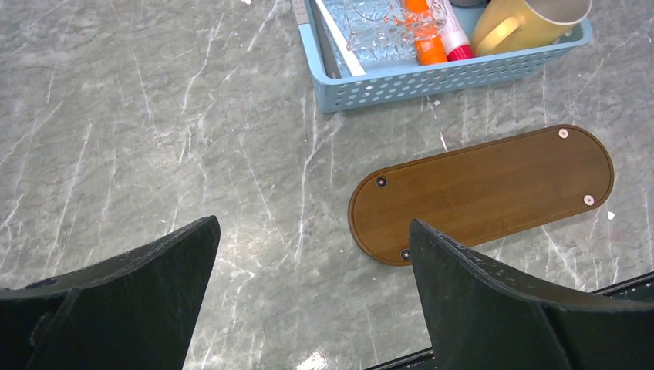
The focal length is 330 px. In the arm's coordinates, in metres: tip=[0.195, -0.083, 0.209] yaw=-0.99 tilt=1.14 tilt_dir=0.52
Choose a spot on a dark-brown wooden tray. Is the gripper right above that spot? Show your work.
Dark-brown wooden tray: at (487, 190)
Spot straight below the gripper: (296, 251)
Error right in the picture ≈ 0.198 m
Error up in the picture ≈ 0.064 m
Picture right, in the arm's axes = (cos(yaw), sin(yaw)) = (cos(-0.99), sin(-0.99)) = (0.549, -0.836)
Picture up, in the arm's axes = (-sin(yaw), cos(yaw)) = (0.836, 0.549)
Move = error right × picture right + error up × picture up = 0.198 × (0.549, -0.836) + 0.064 × (0.836, 0.549) = (0.162, -0.130) m
New position = tip + move = (0.195, -0.083) + (0.162, -0.130) = (0.357, -0.213) m
Length of the move = √(0.162² + (-0.130)²) = 0.208 m
Lined up (within 0.02 m)? 0.208 ≥ 0.02, so no
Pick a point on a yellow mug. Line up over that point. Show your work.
Yellow mug: at (520, 25)
Spot straight below the gripper: (296, 251)
Error right in the picture ≈ 0.205 m
Error up in the picture ≈ 0.210 m
Picture right, in the arm's axes = (cos(yaw), sin(yaw)) = (cos(-0.99), sin(-0.99)) = (0.549, -0.836)
Picture up, in the arm's axes = (-sin(yaw), cos(yaw)) = (0.836, 0.549)
Move = error right × picture right + error up × picture up = 0.205 × (0.549, -0.836) + 0.210 × (0.836, 0.549) = (0.288, -0.056) m
New position = tip + move = (0.195, -0.083) + (0.288, -0.056) = (0.483, -0.139) m
Length of the move = √(0.288² + (-0.056)²) = 0.293 m
Lined up already (within 0.02 m)? 0.293 ≥ 0.02, so no
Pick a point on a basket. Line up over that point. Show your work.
Basket: at (402, 80)
Spot straight below the gripper: (296, 251)
Error right in the picture ≈ 0.097 m
Error up in the picture ≈ 0.162 m
Picture right, in the arm's axes = (cos(yaw), sin(yaw)) = (cos(-0.99), sin(-0.99)) = (0.549, -0.836)
Picture up, in the arm's axes = (-sin(yaw), cos(yaw)) = (0.836, 0.549)
Move = error right × picture right + error up × picture up = 0.097 × (0.549, -0.836) + 0.162 × (0.836, 0.549) = (0.189, 0.008) m
New position = tip + move = (0.195, -0.083) + (0.189, 0.008) = (0.384, -0.075) m
Length of the move = √(0.189² + 0.008²) = 0.189 m
Lined up already (within 0.02 m)? 0.189 ≥ 0.02, so no
